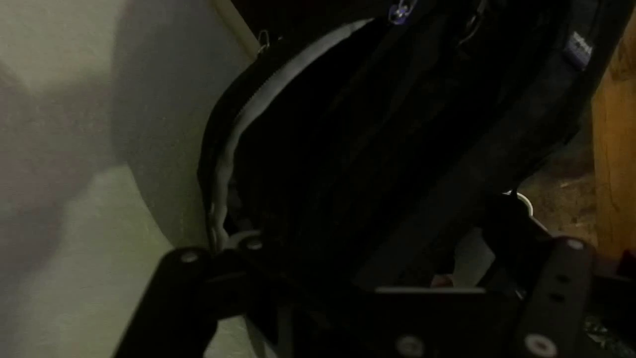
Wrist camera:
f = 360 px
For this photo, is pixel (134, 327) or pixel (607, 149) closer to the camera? Pixel (134, 327)
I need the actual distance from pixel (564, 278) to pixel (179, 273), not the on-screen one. 10.0 cm
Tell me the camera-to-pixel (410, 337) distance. 7.0 cm
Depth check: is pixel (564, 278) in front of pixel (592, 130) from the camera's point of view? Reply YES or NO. YES
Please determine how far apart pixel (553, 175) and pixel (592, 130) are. 9.0 cm
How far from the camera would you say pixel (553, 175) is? 59.9 cm
